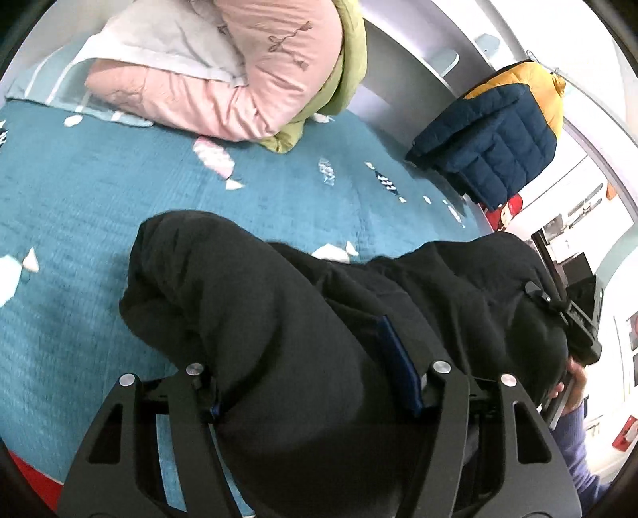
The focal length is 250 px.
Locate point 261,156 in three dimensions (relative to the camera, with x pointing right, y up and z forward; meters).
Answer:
(-0.120, 0.210, 0.469)

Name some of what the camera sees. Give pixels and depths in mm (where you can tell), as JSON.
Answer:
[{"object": "lilac sleeve", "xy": [577, 450]}, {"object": "teal bedspread", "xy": [80, 222]}, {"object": "white pillow", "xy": [159, 40]}, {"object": "pink quilted jacket", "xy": [199, 105], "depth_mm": 333}]

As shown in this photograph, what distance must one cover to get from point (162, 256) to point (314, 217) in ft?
1.177

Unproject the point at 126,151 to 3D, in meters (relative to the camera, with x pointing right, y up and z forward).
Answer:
(-0.324, 0.178, 0.287)

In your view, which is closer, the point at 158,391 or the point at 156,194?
the point at 158,391

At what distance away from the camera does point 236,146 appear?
44.2cm

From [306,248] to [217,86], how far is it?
0.339 m

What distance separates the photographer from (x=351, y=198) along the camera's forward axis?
57.4cm

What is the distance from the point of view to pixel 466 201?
130.0cm

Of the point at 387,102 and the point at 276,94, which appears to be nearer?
the point at 276,94

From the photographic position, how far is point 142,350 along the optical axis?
0.198 meters

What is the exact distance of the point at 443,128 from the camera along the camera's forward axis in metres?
0.749

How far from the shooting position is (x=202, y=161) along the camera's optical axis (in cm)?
37.2

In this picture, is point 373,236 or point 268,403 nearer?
point 268,403

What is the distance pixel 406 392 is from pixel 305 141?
64.3 centimetres

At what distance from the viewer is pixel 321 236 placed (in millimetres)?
442

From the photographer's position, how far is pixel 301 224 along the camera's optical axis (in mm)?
430
